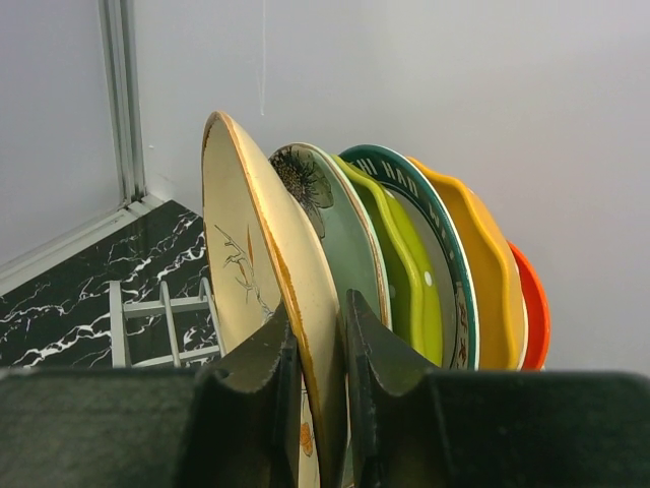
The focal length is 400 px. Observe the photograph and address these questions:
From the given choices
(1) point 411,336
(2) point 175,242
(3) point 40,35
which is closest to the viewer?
(1) point 411,336

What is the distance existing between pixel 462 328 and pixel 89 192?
2.148 ft

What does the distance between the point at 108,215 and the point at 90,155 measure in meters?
0.11

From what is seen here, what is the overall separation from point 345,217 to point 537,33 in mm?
279

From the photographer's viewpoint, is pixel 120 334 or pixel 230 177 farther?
pixel 120 334

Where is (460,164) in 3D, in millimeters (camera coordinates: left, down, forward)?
(-142, -91, 429)

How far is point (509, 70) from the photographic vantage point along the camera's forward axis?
36.2cm

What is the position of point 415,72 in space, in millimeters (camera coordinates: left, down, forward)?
(-88, -178, 401)

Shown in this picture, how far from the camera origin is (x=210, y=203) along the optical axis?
23.4 cm

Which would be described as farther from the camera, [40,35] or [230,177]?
[40,35]

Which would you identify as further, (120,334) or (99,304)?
(99,304)

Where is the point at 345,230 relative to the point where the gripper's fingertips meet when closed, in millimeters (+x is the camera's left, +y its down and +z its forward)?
(-10, -28, 52)

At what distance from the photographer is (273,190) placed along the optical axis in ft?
0.42

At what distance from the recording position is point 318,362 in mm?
106

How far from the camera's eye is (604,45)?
12.69 inches

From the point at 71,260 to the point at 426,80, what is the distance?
1.721ft

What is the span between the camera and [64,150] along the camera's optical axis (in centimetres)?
56.6

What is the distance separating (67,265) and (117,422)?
62.7 cm

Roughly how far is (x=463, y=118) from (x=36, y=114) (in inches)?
20.70

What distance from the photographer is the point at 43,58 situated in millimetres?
480

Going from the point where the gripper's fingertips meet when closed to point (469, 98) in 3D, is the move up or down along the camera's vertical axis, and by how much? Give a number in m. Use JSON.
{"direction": "up", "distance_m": 0.167}

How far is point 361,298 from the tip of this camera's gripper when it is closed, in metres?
0.02

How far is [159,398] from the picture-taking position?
1.28 inches

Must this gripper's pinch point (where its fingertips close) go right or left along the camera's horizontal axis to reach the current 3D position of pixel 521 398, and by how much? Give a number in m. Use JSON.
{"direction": "right", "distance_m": 0.018}

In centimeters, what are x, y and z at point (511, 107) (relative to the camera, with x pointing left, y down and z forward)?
(-17.4, -13.5, 37.7)

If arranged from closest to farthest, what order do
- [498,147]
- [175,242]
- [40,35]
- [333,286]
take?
[333,286], [498,147], [40,35], [175,242]

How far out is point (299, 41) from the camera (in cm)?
44.1
